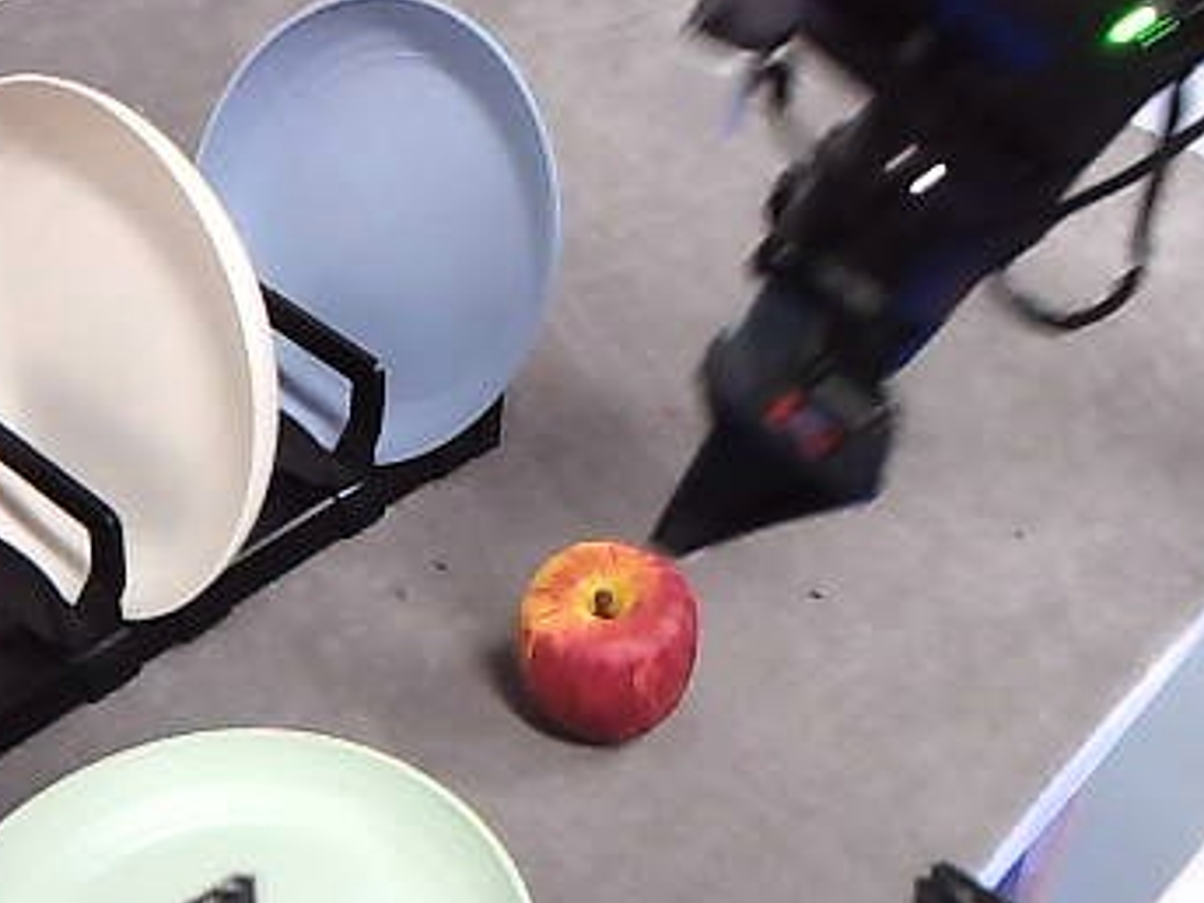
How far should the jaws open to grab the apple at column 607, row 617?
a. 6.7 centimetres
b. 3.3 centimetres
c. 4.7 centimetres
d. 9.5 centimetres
a
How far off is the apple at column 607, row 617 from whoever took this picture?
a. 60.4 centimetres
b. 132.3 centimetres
a
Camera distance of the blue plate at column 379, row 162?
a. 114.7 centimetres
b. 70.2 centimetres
b
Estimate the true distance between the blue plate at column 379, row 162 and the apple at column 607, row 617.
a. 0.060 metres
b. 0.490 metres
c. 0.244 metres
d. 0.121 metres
c
